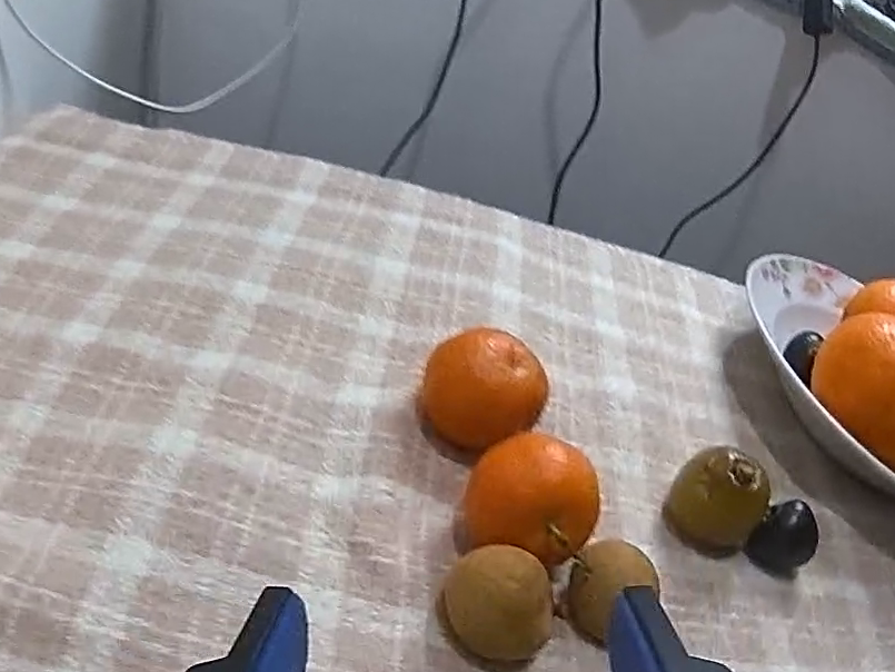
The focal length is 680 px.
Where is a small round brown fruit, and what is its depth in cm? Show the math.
Pixel: (496, 596)
Edge pixels: (496, 545), (496, 661)
Size in pixels = 661 - 545 = 116 px
Physical size ≈ 2.9 cm
Distance = focal length × physical size / size in pixels = 680 × 2.9 / 116 = 17.0 cm
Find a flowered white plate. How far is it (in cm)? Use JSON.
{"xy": [793, 295], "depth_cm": 32.8}
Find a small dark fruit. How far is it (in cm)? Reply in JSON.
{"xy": [786, 536], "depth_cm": 20.9}
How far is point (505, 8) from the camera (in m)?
0.413
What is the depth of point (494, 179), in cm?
51.1
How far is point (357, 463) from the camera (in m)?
0.198
